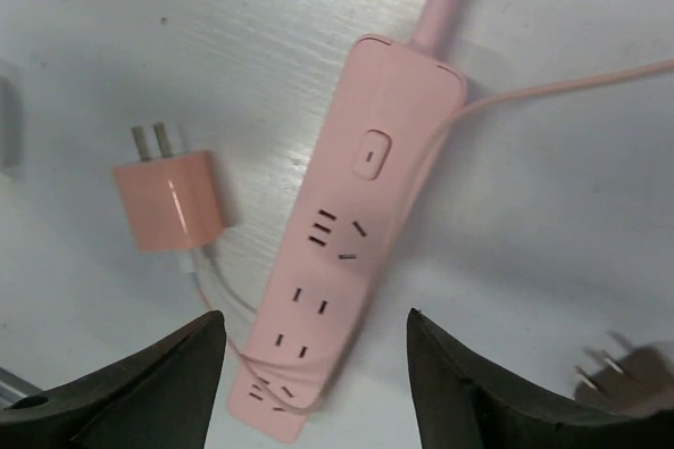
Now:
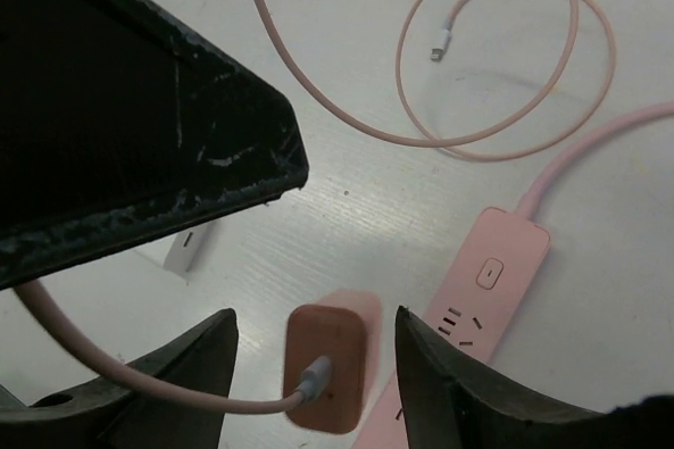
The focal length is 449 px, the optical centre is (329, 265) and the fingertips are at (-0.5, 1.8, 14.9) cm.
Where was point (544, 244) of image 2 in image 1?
[454, 100]
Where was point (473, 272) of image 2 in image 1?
[347, 155]
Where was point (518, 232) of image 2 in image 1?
[413, 81]
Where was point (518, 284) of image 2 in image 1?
[415, 169]
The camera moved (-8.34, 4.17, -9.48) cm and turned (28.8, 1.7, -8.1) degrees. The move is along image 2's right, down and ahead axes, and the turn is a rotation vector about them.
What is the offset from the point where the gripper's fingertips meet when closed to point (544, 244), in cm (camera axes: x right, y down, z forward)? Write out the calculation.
Same point in image 1: (454, 100)
Lens distortion: small
Without the rotation = (454, 100) rotated by (-28.8, -1.7, 8.1) degrees = (440, 350)
Disparity in y = 350 - 244 = 106 px
Pixels from centre = 350 - 265 = 85 px
Depth = (focal length * move down - pixels from centre * move ahead) / disparity = (449 * 4.17 - 85 * (-9.48)) / 106 = (1872.33 - (-805.8)) / 106 = 2678.13 / 106 = 25.3 cm
Right of the camera ~ 12.3 cm
Down from the camera ~ -1.2 cm
Offset = (right, down, depth) - fingertips = (12.3, -1.2, 25.3) - (-0.5, 1.8, 14.9) = (12.8, -3.0, 10.4) cm
Between the fingers? no
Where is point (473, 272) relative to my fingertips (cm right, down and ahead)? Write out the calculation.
Same point in image 1: (347, 155)
Lens distortion: small
Without the rotation = (347, 155) rotated by (-28.8, -1.7, 8.1) degrees = (333, 388)
Disparity in x = 333 - 473 = -140 px
Pixels from centre = 333 - 329 = 4 px
Depth = (focal length * move right - pixels from centre * move ahead) / disparity = (449 * (-8.34) - 4 * (-9.48)) / (-140) = (-3744.66 - (-37.92)) / (-140) = -3706.74 / (-140) = 26.5 cm
Right of the camera = (x - centre x) * depth / focal length = (473 - 329) * 26.5 / 449 = 8.5 cm
Down from the camera = (y - centre y) * depth / focal length = (272 - 265) * 26.5 / 449 = 0.4 cm
Offset = (right, down, depth) - fingertips = (8.5, 0.4, 26.5) - (-0.5, 1.8, 14.9) = (9.0, -1.4, 11.6) cm
Between the fingers? no
